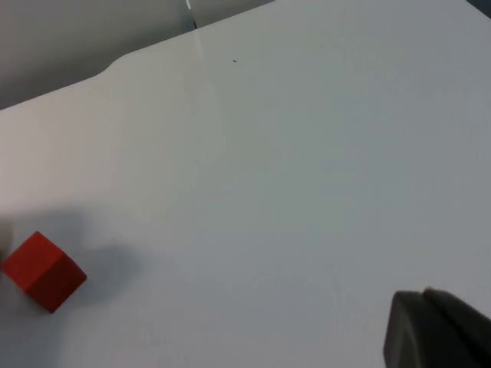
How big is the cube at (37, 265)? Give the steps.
Real size ~ 6.9 cm
Edge pixels: (18, 247), (69, 296)
Apparent size = sqrt((69 - 18)**2 + (296 - 247)**2) = 71 px
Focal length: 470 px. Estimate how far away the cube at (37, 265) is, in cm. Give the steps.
Depth = focal length * real size / apparent size = 470 * 6.9 / 71 = 45.7 cm
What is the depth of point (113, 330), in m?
0.44
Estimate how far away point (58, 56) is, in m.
0.75
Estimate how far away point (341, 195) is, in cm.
48.5
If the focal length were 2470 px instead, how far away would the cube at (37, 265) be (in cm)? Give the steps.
Depth = focal length * real size / apparent size = 2470 * 6.9 / 71 = 240.0 cm
